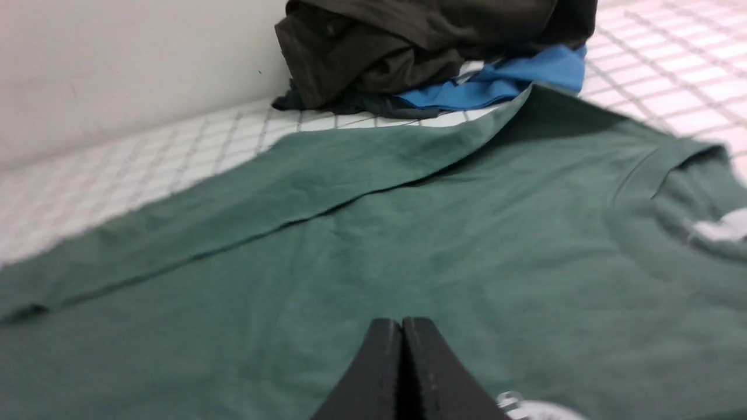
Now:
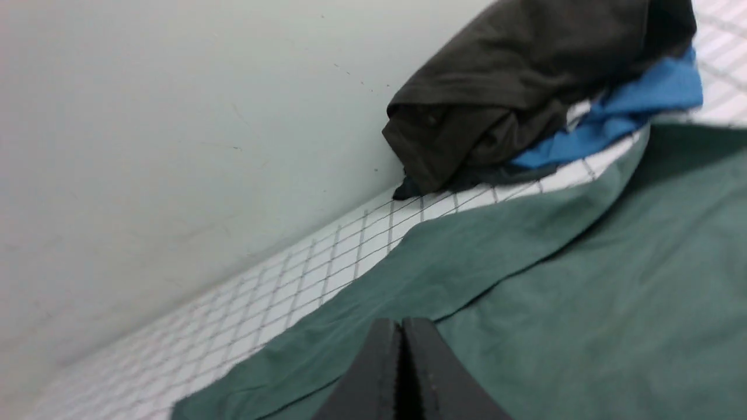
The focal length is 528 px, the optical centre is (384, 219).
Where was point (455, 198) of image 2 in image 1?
[336, 119]
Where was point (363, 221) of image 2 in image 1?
[234, 122]
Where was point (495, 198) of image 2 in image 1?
[375, 125]
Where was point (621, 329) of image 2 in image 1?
[464, 250]
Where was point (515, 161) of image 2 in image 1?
[402, 96]
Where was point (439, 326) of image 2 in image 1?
[293, 226]
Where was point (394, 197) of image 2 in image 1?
[274, 104]
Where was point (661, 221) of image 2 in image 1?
[520, 169]
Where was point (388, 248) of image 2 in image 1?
[256, 151]
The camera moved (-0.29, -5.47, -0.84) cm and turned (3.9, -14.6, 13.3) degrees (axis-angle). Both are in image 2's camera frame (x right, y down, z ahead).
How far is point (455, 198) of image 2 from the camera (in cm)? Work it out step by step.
Match in image 1: (336, 119)
Lens distortion: small
Corrected for the turn = (336, 119) rotated by (-3.9, 14.6, -13.3) degrees = (452, 153)
Parallax in y = 153 - 198 = -45 px
Pixels from centre = 153 - 219 = -66 px
Depth = (focal length · move down - pixels from centre · move ahead) / parallax = (528 · (-5.47) - (-66) · (-0.84)) / (-45) = (-2888.16 - 55.44) / (-45) = -2943.6 / (-45) = 65.4 cm
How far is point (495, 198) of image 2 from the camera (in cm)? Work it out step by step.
Match in image 1: (375, 125)
Lens distortion: small
Corrected for the turn = (375, 125) rotated by (-3.9, 14.6, -13.3) degrees = (492, 149)
Parallax in y = 149 - 198 = -49 px
Pixels from centre = 149 - 219 = -70 px
Depth = (focal length · move down - pixels from centre · move ahead) / parallax = (528 · (-5.47) - (-70) · (-0.84)) / (-49) = (-2888.16 - 58.8) / (-49) = -2946.96 / (-49) = 60.1 cm
